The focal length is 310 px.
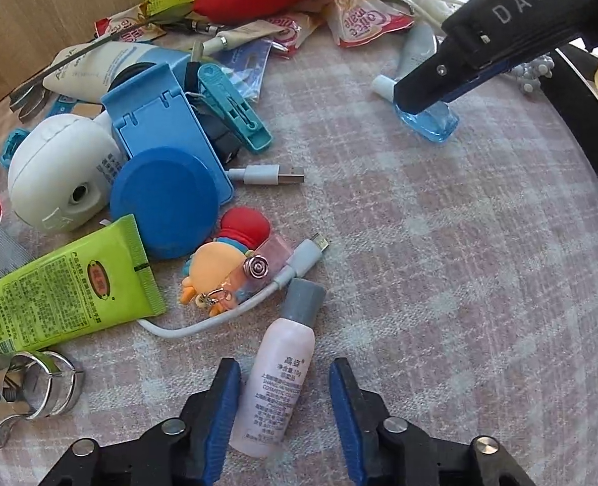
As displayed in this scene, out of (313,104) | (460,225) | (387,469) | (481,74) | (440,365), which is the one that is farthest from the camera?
(313,104)

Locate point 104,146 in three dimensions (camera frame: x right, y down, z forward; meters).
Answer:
(-0.080, -0.043, 0.108)

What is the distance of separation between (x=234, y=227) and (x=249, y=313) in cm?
3.5

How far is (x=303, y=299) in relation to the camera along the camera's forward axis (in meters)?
0.113

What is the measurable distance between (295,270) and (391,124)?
0.102 meters

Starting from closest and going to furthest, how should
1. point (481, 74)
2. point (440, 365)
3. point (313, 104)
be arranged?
point (481, 74), point (440, 365), point (313, 104)

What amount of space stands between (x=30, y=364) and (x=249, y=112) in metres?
0.167

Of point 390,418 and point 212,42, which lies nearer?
point 390,418

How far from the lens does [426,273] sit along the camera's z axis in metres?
0.131

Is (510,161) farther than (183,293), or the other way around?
(510,161)

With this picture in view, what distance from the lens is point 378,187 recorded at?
14.5cm

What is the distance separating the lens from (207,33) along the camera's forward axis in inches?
7.31

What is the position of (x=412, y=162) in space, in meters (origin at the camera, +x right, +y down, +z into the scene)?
(0.059, -0.043, 0.151)

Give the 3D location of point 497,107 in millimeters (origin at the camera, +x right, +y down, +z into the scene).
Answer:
(142, -103, 175)

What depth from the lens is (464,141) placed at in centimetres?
16.0

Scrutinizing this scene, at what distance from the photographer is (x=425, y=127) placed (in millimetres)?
155

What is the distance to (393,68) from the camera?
0.179 metres

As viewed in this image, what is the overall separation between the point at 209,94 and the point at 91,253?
90 mm

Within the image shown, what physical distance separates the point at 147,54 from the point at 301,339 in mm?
169

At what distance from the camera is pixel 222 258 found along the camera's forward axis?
11.1 cm

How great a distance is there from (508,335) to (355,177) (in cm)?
10.8

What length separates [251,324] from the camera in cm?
12.1
